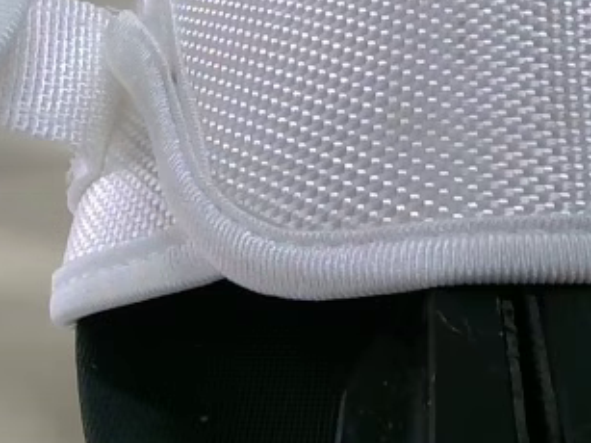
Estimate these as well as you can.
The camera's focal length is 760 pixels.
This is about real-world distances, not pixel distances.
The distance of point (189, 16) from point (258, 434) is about 0.056 m.
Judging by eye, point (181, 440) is 0.105 m from the camera.
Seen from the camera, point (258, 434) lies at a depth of 0.101 m.
